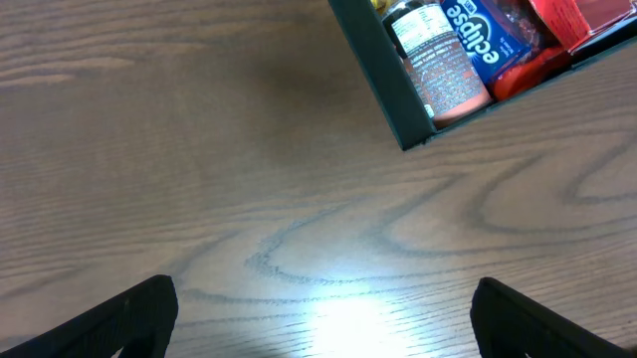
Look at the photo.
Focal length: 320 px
Taking depth into account, the spot at pixel (324,262) and the spot at pixel (435,223) are 11.1 cm apart.
In this image, the depth of the spot at pixel (435,223) is roughly 30.7 cm.
The estimated depth of the spot at pixel (153,264) from the camera is 30.3 cm.
Measured from the camera, the spot at pixel (279,92) is 31.0 cm away.
The spot at pixel (82,190) and the spot at pixel (153,264) sit about 9.9 cm from each other.
distance from the spot at pixel (361,302) to the spot at pixel (271,294) is roughly 8.5 cm
The range from the camera to the spot at pixel (324,262) is 30.4 cm.
Measured from the camera, the spot at pixel (82,190) is 30.5 cm away.
